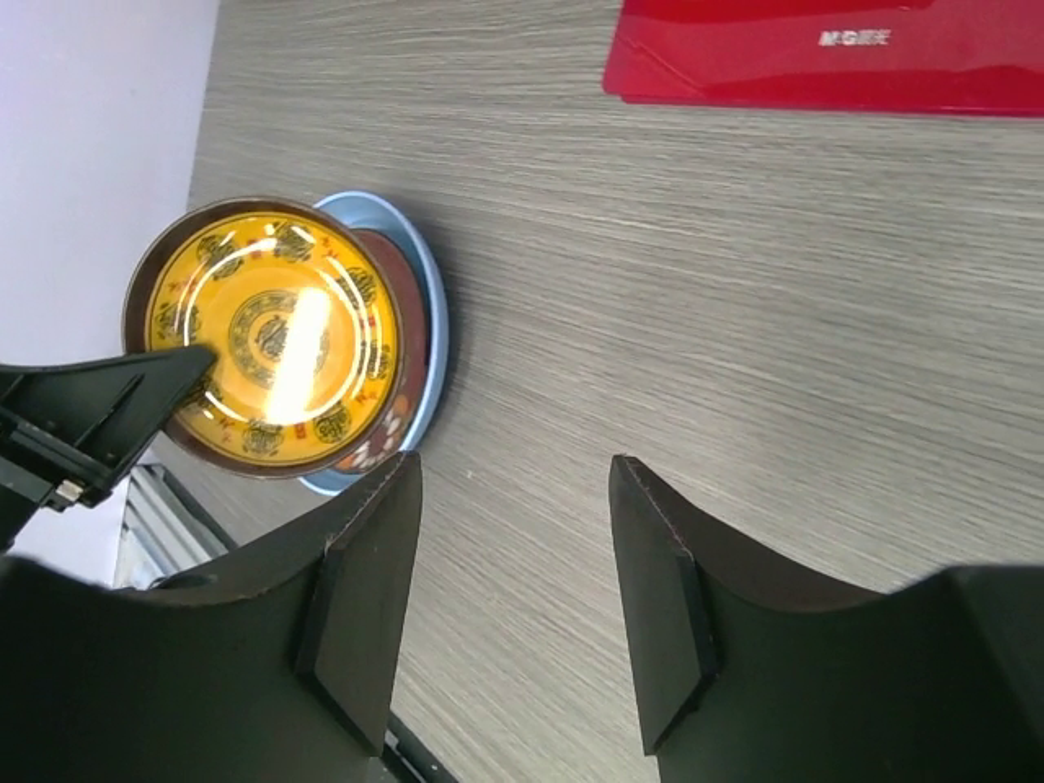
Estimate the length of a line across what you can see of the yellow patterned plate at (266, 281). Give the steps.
Actual size ≈ 14.7 cm
Opposite edges: (204, 207), (330, 463)
Size in the image = √((330 − 204)² + (463 − 207)²) = 285 px
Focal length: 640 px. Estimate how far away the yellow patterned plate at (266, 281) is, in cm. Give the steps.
Depth = focal length × actual size / size in the image = 640 × 14.7 / 285 = 33.0 cm
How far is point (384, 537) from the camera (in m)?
0.108
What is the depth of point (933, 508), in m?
0.222
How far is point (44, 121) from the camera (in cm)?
55.5
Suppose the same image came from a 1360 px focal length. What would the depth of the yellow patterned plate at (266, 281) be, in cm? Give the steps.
Depth = focal length × actual size / size in the image = 1360 × 14.7 / 285 = 70.1 cm
